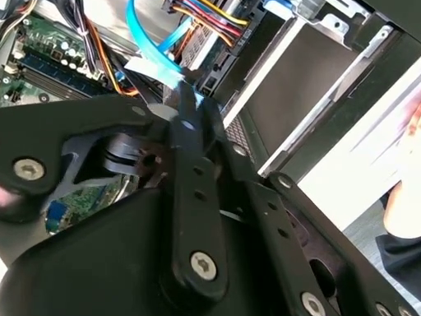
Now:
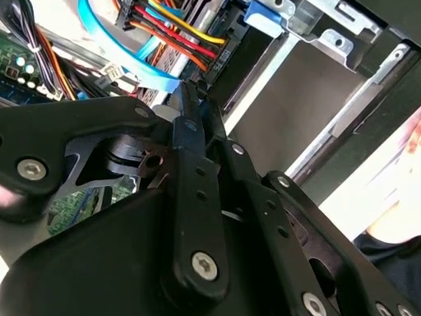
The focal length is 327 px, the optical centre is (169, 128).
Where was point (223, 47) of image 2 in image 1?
[246, 27]
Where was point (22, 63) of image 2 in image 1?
[66, 47]
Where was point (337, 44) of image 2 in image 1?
[336, 26]
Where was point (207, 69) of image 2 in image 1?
[233, 44]
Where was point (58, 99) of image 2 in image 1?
[96, 78]
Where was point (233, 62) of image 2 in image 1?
[254, 39]
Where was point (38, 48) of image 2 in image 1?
[86, 32]
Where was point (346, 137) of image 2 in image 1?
[342, 101]
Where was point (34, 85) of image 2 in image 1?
[75, 67]
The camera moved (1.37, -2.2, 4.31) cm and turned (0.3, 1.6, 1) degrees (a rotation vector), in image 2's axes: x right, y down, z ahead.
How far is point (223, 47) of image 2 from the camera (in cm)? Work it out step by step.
Match in image 1: (246, 27)
Lens distortion: small
Without the rotation = (246, 27) rotated by (-0.3, -1.6, -1) degrees = (235, 28)
Shift in y = 28 - 47 = -19 px
Pixels from centre = 28 - 128 = -100 px
Depth = (focal length × move down - pixels from centre × move ahead) / shift = (327 × (-2.2) - (-100) × 4.31) / (-19) = (-719.4 - (-431)) / (-19) = -288.4 / (-19) = 15.2 cm
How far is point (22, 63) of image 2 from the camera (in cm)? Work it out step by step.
Match in image 1: (66, 47)
Lens distortion: small
Without the rotation = (66, 47) rotated by (-0.3, -1.6, -1) degrees = (55, 50)
Shift in x = 55 - 22 = 33 px
Pixels from centre = 55 - 169 = -114 px
Depth = (focal length × move right - pixels from centre × move ahead) / shift = (327 × 1.37 - (-114) × 4.31) / 33 = (447.99 - (-491.34)) / 33 = 939.33 / 33 = 28.5 cm
